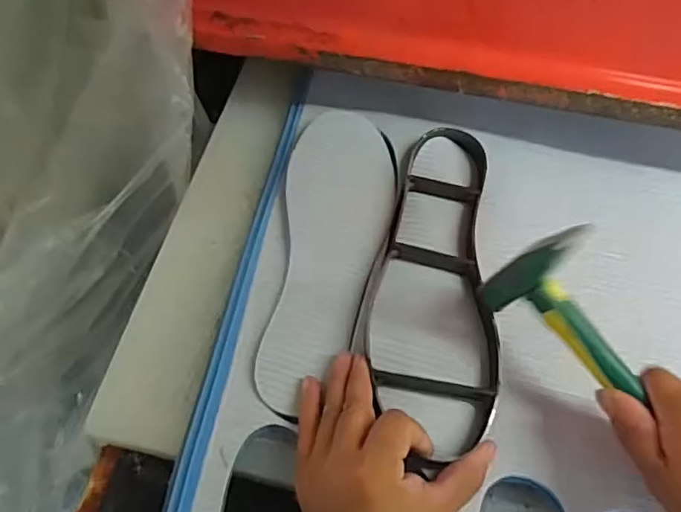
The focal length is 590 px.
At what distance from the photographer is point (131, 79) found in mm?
482

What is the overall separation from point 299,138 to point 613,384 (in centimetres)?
31.4

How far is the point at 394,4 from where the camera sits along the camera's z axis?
1.465 ft

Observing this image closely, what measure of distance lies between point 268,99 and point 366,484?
0.38 m

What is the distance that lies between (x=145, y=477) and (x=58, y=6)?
36.2 cm

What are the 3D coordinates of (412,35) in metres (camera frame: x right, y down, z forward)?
(0.057, -0.174, 0.462)

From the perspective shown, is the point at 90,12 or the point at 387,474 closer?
the point at 387,474

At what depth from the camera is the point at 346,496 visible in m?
0.33

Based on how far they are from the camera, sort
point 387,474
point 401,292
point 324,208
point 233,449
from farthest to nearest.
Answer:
point 324,208 → point 401,292 → point 233,449 → point 387,474

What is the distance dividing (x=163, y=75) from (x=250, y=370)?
24.9 centimetres

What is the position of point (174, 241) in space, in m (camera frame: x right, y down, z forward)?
(-0.135, -0.012, 0.474)

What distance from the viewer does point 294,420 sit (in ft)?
1.33

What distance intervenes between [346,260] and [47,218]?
0.26m

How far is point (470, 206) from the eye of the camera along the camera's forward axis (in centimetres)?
47.5

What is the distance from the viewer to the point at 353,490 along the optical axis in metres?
0.33

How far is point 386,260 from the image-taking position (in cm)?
45.8

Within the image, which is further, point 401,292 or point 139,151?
point 139,151

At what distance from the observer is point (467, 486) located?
1.165 ft

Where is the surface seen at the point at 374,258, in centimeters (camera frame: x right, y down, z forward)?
(2.7, 0.2, 46.2)

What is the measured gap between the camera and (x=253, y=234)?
479 millimetres

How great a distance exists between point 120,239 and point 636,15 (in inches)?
17.86

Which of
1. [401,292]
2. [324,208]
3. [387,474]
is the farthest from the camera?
[324,208]
